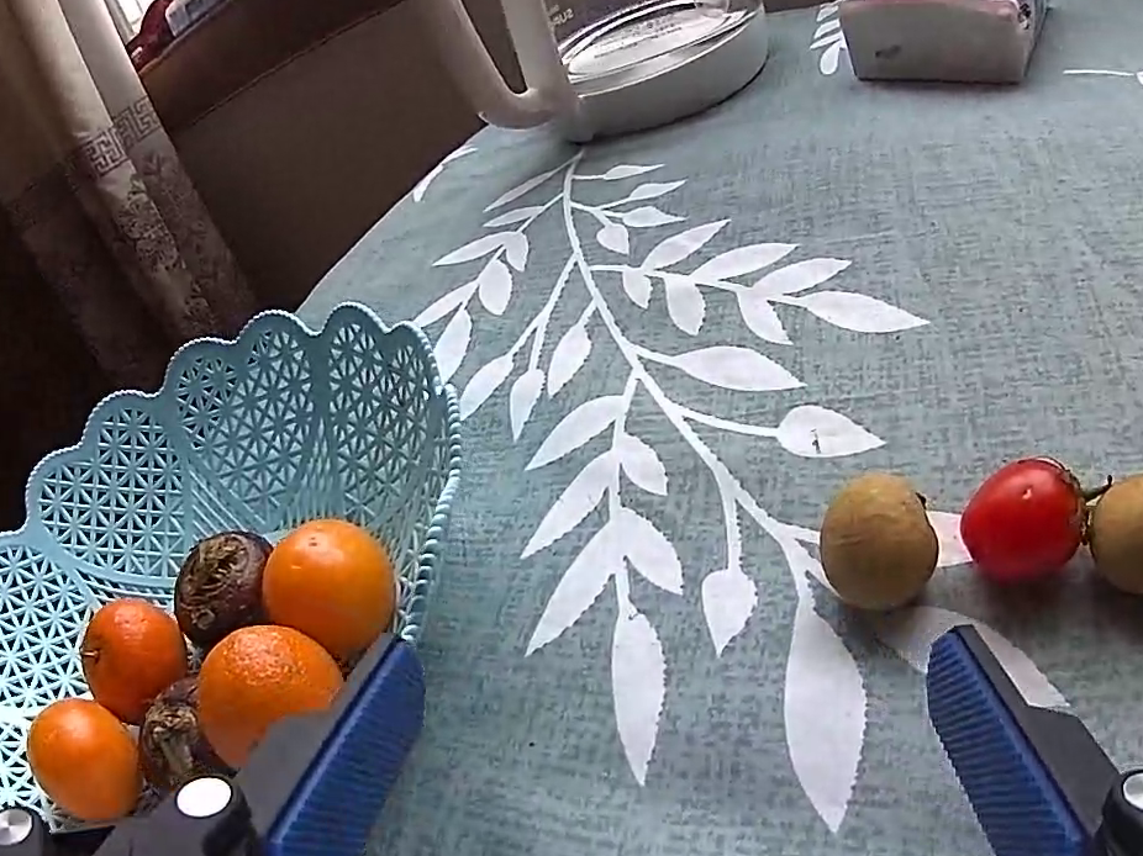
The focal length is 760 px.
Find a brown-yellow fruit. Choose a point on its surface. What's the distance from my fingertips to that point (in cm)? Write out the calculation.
Where the fingertips would meet: at (683, 644), depth ≈ 12.9 cm
Brown-yellow fruit: at (878, 543), depth ≈ 15.0 cm
Ahead = object depth - fingertip depth = 15.0 - 12.9 = 2.1 cm
Right of the fingertips ≈ 4.0 cm
Down from the fingertips ≈ -1.4 cm
Straight-line distance = √(ahead² + right² + down²) = √(2.1² + 4.0² + (-1.4)²) = 4.7 cm
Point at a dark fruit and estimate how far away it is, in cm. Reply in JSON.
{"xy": [220, 587], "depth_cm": 19.8}
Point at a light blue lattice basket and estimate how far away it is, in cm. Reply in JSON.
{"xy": [282, 426], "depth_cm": 25.4}
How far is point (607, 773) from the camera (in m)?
0.154
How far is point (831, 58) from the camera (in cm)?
38.8
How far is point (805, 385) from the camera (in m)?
0.217
